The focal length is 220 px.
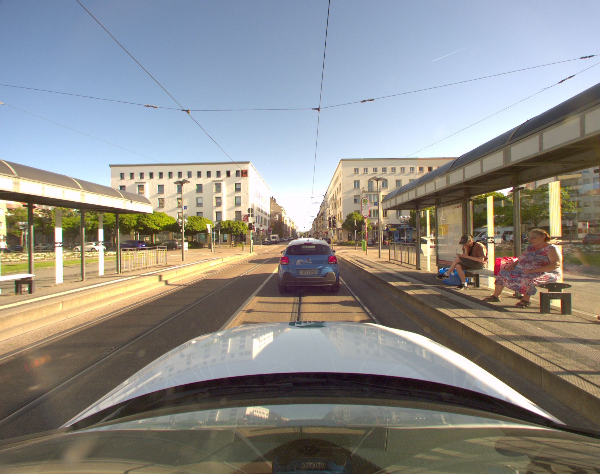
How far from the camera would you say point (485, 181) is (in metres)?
5.21

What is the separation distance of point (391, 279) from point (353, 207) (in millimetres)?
43470

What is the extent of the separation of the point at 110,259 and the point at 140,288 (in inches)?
602

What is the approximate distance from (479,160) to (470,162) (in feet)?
0.68

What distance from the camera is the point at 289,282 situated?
5844 millimetres

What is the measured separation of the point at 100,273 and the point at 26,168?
18.2 ft

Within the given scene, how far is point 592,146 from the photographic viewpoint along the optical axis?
321cm

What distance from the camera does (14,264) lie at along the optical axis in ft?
47.4

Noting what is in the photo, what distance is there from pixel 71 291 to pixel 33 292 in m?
0.89

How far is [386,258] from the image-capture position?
41.8 ft

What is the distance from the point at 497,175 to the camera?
4845mm

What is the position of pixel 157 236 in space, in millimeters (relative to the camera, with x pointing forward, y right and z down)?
(49002, -32022, 256)

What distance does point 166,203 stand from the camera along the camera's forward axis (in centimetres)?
4854

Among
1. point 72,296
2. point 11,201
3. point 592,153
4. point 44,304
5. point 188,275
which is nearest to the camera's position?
point 592,153

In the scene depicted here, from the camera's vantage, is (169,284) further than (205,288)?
Yes

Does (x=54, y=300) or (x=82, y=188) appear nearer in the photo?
(x=54, y=300)

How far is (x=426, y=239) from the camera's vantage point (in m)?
7.76

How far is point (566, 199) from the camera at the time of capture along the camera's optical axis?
55494mm

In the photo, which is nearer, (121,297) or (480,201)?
(121,297)

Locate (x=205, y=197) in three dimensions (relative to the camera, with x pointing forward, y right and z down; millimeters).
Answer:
(48519, -21287, -8257)

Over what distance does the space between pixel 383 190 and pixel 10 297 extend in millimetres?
50374

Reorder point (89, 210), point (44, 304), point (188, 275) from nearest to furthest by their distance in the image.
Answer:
1. point (44, 304)
2. point (89, 210)
3. point (188, 275)

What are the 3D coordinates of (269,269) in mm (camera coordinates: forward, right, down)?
(10828, -1695, 1596)
